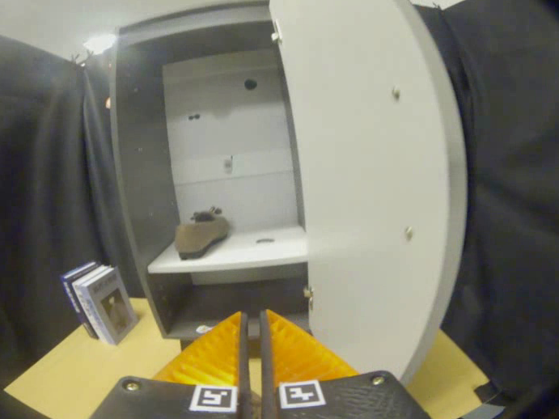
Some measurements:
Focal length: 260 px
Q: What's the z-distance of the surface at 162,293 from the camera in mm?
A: 537 millimetres
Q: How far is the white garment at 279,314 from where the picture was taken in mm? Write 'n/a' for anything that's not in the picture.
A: n/a
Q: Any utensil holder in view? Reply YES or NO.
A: NO
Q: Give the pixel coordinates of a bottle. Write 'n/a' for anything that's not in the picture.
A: n/a
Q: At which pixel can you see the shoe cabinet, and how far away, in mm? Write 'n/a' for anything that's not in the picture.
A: 142,175, 509 millimetres
